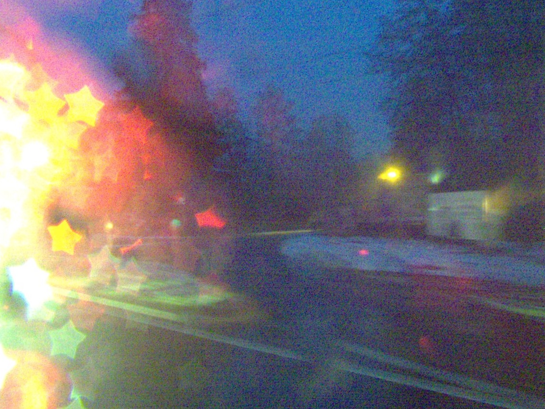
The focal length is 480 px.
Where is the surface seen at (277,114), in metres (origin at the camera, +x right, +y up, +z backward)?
(0.55, 12.89, -72.03)

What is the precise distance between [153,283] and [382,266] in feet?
22.5

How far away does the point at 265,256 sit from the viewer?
17.3 metres

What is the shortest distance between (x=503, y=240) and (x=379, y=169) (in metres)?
42.6

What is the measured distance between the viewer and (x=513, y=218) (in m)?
16.4

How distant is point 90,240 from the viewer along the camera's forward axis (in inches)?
1281

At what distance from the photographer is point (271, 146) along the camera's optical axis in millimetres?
70658

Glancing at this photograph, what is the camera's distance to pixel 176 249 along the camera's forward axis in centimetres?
2208

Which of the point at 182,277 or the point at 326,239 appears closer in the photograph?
the point at 182,277

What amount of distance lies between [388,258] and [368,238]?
906 cm

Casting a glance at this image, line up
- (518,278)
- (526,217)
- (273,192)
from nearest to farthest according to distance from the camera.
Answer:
(518,278) < (526,217) < (273,192)

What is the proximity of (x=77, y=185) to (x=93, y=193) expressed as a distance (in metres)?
1.49

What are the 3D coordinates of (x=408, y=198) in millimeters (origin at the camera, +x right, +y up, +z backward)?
(5663, 245, -20875)

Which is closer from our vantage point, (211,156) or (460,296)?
(460,296)

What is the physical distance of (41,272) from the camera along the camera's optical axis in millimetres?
11559

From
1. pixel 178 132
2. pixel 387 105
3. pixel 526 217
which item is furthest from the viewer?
pixel 387 105

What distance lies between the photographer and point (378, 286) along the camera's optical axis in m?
10.6

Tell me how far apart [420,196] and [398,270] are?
8.16 m

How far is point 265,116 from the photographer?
71.9 m

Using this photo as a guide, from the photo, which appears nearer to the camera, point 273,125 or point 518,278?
point 518,278

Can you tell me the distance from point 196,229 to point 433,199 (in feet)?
70.9

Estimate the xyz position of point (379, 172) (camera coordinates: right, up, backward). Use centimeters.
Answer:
(1235, 359, -5760)

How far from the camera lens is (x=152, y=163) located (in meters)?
38.6
